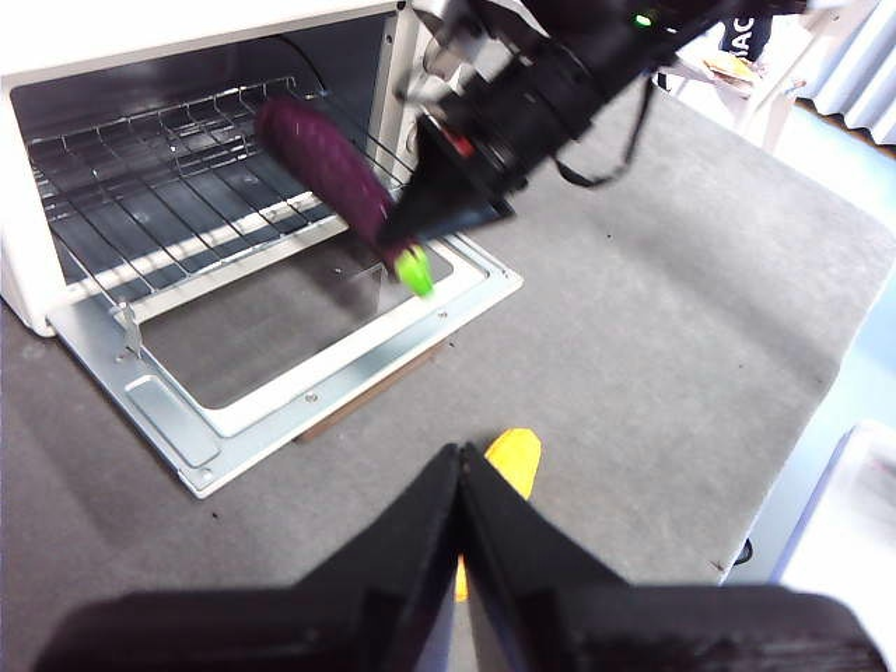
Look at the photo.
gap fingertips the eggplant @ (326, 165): 35.4cm
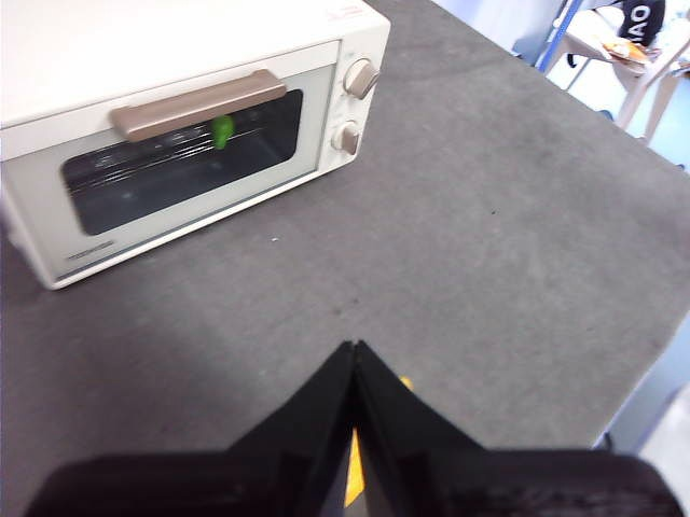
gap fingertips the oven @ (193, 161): 36.8cm
